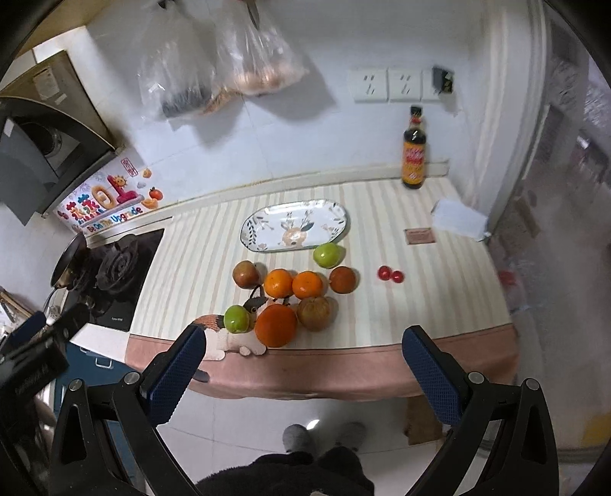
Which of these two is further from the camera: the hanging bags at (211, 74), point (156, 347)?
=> Point (156, 347) sits farther back.
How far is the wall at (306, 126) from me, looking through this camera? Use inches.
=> The depth is 21.5 inches.
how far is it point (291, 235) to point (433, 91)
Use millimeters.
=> About 540 millimeters.
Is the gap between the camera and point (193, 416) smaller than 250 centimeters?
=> yes
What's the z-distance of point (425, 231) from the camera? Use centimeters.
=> It's about 52.9 centimeters away.
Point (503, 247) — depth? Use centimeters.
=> Around 53.1 centimeters.
